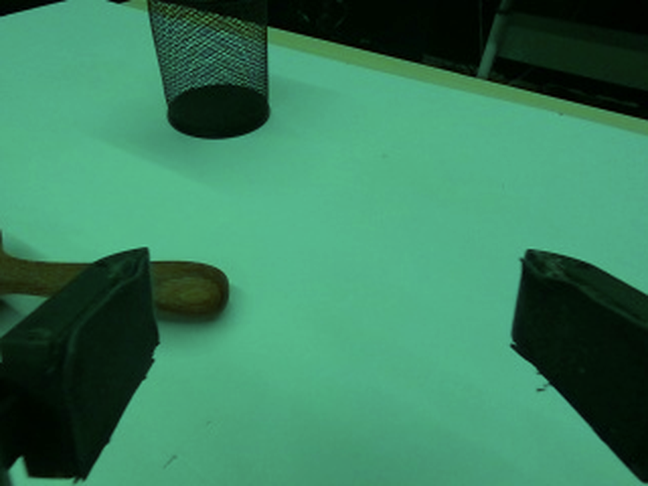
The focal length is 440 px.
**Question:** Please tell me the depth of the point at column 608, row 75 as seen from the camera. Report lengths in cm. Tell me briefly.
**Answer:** Roughly 141.2 centimeters.

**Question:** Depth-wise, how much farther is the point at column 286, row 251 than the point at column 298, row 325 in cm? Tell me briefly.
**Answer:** Just about 3.5 centimeters.

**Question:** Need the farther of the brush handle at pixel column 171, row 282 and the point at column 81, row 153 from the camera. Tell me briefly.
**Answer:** Probably the point at column 81, row 153.

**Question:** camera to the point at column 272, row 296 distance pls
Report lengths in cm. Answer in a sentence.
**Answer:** It's roughly 22.1 centimeters from the lens.

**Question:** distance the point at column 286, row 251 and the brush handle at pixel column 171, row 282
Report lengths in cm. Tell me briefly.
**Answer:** Approximately 6.9 centimeters.

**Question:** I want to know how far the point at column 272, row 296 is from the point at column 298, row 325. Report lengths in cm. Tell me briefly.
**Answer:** Roughly 2.1 centimeters.

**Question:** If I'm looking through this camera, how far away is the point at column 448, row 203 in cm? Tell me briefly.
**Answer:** Close to 28.6 centimeters.

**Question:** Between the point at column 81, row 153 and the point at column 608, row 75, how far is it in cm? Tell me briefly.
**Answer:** Looks like 159.3 centimeters.

